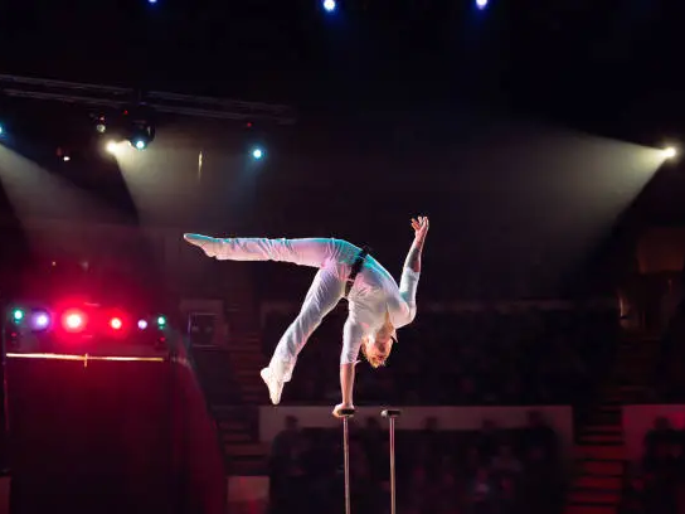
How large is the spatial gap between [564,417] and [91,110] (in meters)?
5.26

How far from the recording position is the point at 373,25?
712cm

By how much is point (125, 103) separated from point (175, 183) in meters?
2.62

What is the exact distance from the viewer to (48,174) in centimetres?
949

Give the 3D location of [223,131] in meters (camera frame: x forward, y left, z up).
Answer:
(8.47, 1.14, 1.20)

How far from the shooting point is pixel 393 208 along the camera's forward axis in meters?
10.2

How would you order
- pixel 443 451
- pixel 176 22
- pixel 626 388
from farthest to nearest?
pixel 626 388
pixel 443 451
pixel 176 22

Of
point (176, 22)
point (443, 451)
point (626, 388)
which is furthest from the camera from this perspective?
point (626, 388)

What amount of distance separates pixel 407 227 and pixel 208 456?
362cm

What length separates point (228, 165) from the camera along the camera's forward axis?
983cm

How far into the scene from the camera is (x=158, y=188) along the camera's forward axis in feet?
33.1

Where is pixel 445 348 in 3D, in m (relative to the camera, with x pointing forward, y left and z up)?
(9.30, -1.07, -0.96)

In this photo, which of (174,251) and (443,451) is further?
(174,251)

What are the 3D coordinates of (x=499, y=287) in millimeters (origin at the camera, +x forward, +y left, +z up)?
(10274, -1810, -356)

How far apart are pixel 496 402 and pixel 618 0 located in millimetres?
3876

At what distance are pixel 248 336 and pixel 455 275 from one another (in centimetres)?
267

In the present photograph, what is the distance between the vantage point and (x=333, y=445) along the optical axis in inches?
316

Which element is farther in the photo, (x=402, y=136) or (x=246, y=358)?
(x=246, y=358)

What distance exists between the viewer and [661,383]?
8.90m

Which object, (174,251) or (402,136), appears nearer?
(402,136)

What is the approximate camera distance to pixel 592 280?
1052 cm

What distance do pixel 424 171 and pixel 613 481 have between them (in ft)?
12.3

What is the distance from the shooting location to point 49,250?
10379 millimetres
